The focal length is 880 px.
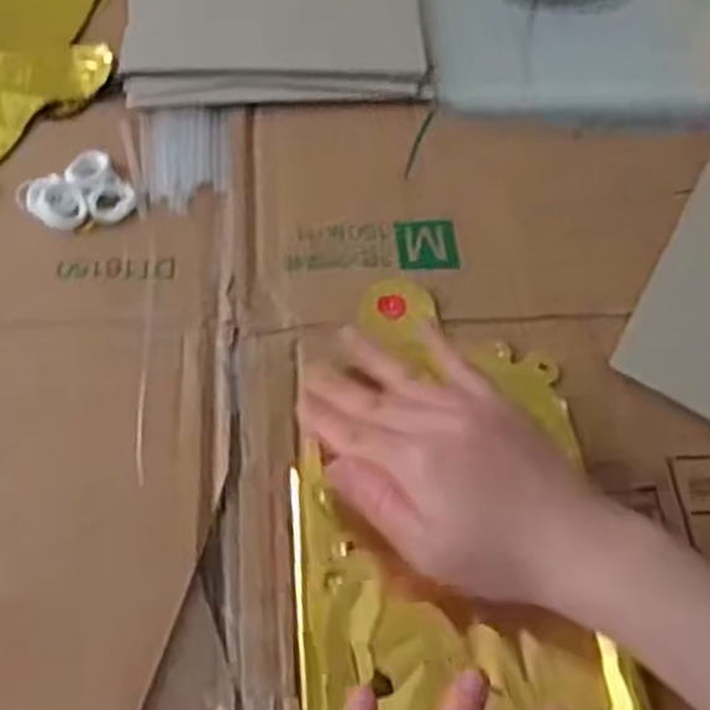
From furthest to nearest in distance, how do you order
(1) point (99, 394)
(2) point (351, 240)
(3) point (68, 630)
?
(2) point (351, 240), (1) point (99, 394), (3) point (68, 630)

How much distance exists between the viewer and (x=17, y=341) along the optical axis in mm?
452

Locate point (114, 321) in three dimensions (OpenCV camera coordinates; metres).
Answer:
(-0.127, -0.018, 0.461)

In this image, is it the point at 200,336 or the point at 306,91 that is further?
the point at 306,91

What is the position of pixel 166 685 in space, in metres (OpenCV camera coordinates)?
(-0.080, 0.133, 0.398)

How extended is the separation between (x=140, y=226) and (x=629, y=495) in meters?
0.286

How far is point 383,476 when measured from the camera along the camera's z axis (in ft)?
1.286

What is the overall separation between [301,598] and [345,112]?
0.284 meters

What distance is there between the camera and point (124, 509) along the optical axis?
42.3 cm

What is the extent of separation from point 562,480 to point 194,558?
0.543ft

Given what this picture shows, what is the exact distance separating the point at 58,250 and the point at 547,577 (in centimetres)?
29.5

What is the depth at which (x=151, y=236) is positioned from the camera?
1.597 feet

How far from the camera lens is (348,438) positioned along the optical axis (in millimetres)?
403

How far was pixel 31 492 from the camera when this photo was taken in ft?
1.384

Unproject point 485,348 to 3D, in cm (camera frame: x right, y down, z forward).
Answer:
(6.6, -0.6, 46.8)

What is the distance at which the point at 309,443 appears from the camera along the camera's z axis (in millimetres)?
438

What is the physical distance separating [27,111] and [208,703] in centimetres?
34.4

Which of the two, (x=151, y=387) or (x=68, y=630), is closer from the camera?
(x=68, y=630)

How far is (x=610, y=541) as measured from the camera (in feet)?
1.198

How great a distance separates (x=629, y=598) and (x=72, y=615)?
0.229 meters

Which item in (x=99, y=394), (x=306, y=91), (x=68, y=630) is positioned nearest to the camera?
(x=68, y=630)

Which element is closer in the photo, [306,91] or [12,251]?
[12,251]

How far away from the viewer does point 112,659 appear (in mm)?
399
